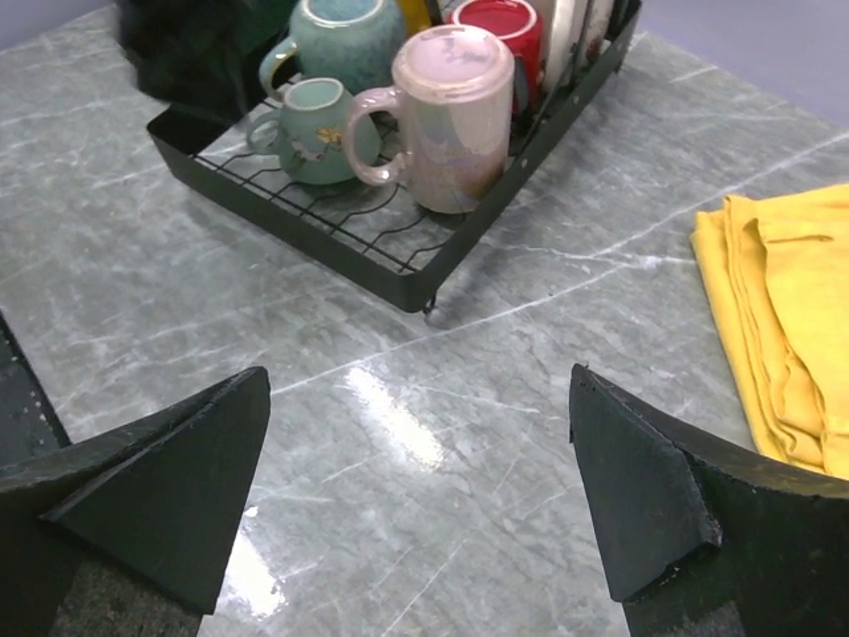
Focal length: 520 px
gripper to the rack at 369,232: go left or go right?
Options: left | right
left

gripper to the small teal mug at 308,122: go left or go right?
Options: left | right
left

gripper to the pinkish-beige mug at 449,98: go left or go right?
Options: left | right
right

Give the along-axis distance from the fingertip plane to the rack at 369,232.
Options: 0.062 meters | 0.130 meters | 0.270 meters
0.270 meters

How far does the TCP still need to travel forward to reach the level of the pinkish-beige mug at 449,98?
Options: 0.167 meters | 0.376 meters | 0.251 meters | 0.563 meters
0.251 meters

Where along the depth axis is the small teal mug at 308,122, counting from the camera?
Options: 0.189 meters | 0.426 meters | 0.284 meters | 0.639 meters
0.426 meters

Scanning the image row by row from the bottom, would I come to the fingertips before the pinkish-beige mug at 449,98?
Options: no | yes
yes

